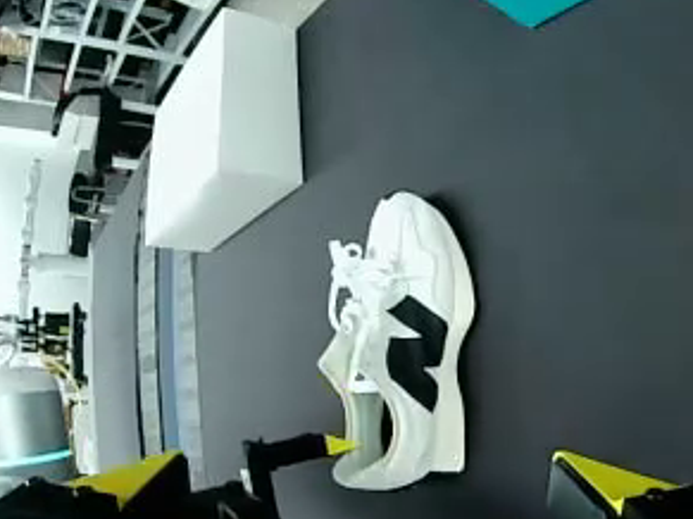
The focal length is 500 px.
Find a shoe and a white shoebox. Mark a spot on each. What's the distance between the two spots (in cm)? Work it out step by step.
Shoe: at (401, 324), depth ≈ 44.9 cm
White shoebox: at (227, 158), depth ≈ 64.9 cm
Offset in the image plane ≈ 30.3 cm
Depth offset = 64.9 − 44.9 = 20.0 cm
Straight-line distance = √(offset in the image plane² + depth offset²) = √(30.3² + 20.0²) = 36.3 cm
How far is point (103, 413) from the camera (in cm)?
207.0
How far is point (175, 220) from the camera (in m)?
0.793
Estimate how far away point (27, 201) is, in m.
3.393
